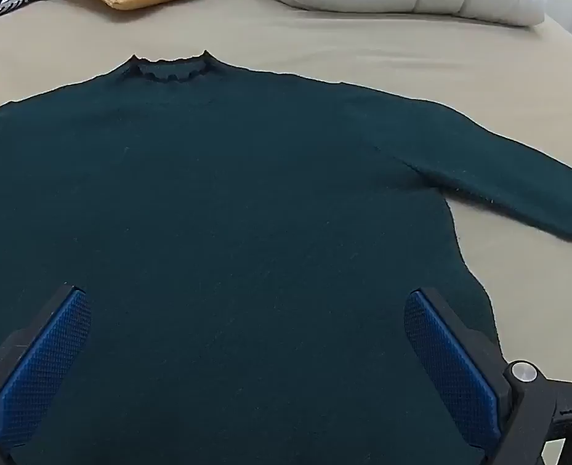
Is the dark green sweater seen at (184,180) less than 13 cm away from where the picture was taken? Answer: No
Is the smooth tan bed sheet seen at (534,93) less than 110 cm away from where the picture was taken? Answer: Yes
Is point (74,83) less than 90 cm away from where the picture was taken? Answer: Yes
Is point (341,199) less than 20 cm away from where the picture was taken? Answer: No
